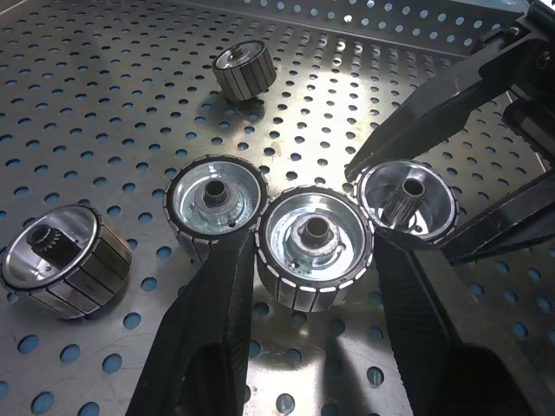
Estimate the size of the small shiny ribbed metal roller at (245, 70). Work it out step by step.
True size ≈ 3.4 cm
Opposite edges: (219, 82), (271, 59)
Size in the image = √((271 − 219)² + (82 − 59)²) = 57 px
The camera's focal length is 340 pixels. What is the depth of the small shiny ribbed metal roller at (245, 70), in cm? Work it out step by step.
Depth = focal length × true size / size in the image = 340 × 3.4 / 57 = 20.3 cm
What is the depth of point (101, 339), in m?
0.118
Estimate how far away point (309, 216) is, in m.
0.111
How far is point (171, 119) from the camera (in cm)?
19.8
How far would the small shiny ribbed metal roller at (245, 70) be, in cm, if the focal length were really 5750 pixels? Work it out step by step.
Depth = focal length × true size / size in the image = 5750 × 3.4 / 57 = 343.0 cm
